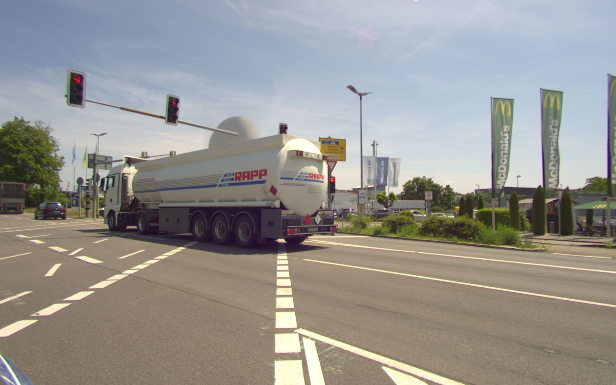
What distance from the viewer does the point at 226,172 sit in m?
11.8

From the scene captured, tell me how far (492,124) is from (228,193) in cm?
2102

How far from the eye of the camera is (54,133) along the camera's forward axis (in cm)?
7563

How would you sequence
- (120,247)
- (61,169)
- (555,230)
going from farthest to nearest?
(61,169) → (555,230) → (120,247)

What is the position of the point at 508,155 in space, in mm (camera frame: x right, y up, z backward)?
(13729, 2482, -24960)

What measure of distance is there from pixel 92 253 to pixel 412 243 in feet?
40.7

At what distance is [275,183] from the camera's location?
10125mm

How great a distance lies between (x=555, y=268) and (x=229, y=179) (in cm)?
957

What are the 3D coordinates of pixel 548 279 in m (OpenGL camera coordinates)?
(4.95, -1.75, -7.50)

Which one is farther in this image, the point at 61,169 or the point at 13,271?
the point at 61,169

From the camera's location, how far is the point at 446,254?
11905 millimetres

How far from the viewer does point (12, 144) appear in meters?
63.8

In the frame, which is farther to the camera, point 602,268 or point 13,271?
point 602,268

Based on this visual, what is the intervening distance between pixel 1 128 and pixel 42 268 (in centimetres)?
8097

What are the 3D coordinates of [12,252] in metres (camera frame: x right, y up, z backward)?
(-9.37, -1.86, -10.76)

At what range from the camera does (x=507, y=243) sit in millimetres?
13188

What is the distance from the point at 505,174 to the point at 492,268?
60.9ft

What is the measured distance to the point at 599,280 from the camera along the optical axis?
7.55 m

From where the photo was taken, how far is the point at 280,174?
10.0m

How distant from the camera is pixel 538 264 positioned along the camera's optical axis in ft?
33.2

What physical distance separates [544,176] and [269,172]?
20.4m

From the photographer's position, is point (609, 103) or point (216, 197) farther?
point (609, 103)

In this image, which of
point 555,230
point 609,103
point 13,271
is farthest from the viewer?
point 555,230
